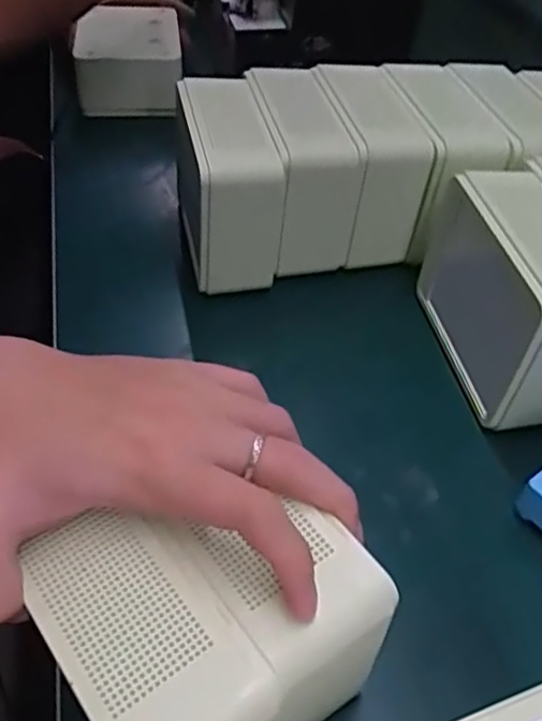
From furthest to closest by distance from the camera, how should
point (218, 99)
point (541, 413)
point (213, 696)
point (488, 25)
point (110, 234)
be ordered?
point (488, 25) > point (110, 234) > point (218, 99) > point (541, 413) > point (213, 696)

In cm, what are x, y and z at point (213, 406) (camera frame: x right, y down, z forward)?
(-2.2, 1.8, 25.7)

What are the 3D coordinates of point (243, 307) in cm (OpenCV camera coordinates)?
(-2.1, -3.9, 49.6)

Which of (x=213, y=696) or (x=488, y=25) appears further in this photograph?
(x=488, y=25)

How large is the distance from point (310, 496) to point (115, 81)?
21.24 inches

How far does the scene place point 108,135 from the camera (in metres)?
0.665

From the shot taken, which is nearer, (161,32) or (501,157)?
(501,157)

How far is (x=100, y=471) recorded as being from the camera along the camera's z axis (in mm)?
225

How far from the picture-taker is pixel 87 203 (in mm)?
641

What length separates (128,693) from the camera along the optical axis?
0.668 ft

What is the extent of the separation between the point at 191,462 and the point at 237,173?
25.6cm

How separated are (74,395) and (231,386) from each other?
6.2 centimetres

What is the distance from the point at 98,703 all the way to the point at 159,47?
62.0cm

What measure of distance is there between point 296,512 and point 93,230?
0.480 m

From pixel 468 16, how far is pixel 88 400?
137.2cm

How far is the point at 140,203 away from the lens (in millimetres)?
635

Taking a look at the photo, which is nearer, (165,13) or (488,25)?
(165,13)

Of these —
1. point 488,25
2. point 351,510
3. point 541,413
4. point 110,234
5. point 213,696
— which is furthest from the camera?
point 488,25

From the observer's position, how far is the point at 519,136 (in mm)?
479

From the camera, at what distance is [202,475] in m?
0.227

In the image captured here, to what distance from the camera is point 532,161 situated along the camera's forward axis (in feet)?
1.471

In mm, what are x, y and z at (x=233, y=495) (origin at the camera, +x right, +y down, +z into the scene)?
(-13, 45, 220)

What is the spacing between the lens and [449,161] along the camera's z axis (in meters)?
0.470
